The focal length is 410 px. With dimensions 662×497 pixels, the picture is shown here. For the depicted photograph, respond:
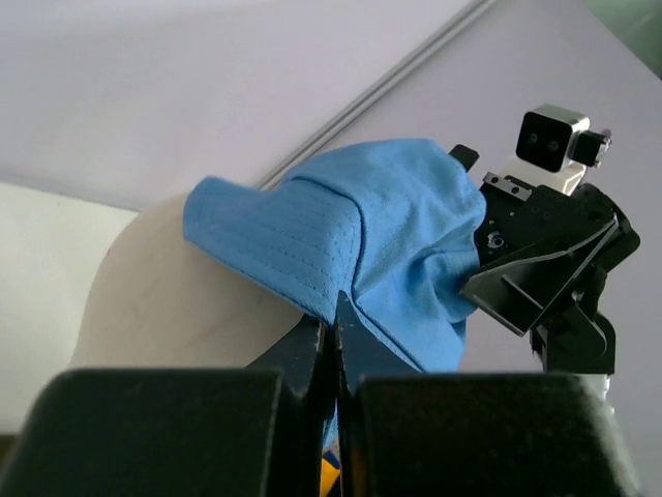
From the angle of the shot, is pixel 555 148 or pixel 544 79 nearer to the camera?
pixel 555 148

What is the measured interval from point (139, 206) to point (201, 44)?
0.39 m

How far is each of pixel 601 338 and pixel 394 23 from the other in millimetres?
664

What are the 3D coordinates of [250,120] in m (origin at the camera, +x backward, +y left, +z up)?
(-0.801, 0.166, 0.261)

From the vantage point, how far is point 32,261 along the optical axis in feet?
1.95

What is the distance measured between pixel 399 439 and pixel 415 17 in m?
0.90

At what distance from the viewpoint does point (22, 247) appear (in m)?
0.59

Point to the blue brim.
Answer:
(352,233)

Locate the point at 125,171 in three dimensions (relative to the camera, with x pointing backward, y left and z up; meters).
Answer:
(-0.750, 0.390, 0.150)

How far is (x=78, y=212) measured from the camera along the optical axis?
71.7 centimetres

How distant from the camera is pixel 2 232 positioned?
58.1cm

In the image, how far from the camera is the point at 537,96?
0.79m

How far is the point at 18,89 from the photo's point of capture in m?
0.53

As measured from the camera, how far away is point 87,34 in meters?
0.51

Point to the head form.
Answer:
(155, 290)

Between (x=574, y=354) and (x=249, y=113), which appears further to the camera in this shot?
(x=249, y=113)

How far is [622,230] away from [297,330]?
371 millimetres

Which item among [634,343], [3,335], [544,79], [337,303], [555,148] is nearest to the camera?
[337,303]

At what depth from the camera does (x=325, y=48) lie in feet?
2.41
